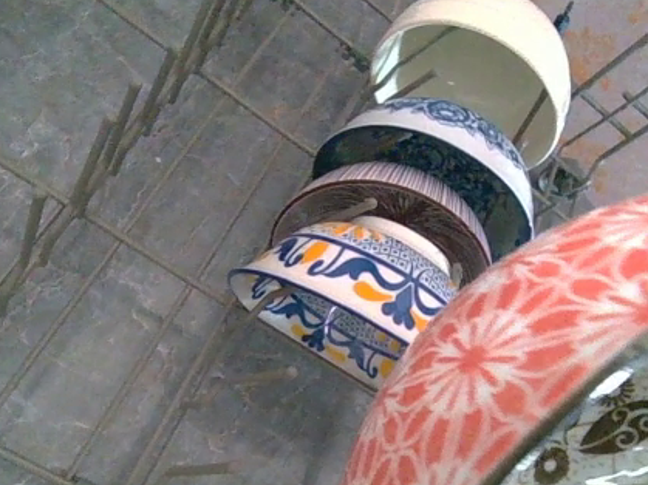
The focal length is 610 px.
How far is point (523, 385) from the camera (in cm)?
6.3
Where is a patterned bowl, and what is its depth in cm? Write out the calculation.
Position in the image: (438, 138)
Opposite edges: (349, 125), (531, 206)
Size in the image = √((531 - 349)² + (206 - 125)²) = 199 px
Actual size ≈ 9.1 cm
Distance from the camera = focal length · actual size / size in the image = 610 · 9.1 / 199 = 27.9 cm
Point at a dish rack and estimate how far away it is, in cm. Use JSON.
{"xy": [90, 433], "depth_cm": 28.9}
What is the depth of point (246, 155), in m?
0.37
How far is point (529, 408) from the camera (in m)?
0.06
